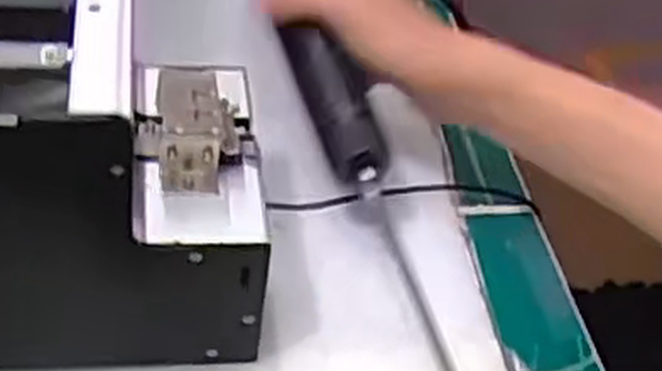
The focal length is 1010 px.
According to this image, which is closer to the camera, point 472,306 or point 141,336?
point 141,336

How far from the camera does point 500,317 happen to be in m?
0.496

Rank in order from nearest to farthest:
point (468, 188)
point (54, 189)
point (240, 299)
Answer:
point (54, 189), point (240, 299), point (468, 188)

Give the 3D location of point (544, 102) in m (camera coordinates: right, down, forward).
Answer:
(0.100, -0.039, 0.474)

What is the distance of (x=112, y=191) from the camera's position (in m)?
0.377

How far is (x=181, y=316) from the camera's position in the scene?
426 mm

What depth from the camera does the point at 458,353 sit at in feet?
1.541

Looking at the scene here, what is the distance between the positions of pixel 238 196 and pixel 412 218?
5.27 inches

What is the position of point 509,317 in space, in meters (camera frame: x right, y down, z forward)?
(0.086, 0.064, 0.497)

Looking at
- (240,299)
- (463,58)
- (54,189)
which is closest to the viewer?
(54,189)

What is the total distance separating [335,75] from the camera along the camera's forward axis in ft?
1.617

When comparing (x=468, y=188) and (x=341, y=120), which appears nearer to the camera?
(x=341, y=120)

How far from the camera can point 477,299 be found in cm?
49.3

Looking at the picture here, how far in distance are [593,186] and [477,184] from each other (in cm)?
11.2

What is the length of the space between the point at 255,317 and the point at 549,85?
0.575 ft

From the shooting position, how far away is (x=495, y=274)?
20.66 inches

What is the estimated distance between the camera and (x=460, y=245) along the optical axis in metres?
0.525

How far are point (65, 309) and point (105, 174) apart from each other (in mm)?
75

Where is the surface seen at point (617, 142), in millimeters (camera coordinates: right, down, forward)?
(131, -20, 465)

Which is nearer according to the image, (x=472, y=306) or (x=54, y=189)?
(x=54, y=189)

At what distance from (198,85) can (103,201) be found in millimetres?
83

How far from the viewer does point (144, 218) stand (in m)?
0.419

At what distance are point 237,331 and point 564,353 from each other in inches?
6.25
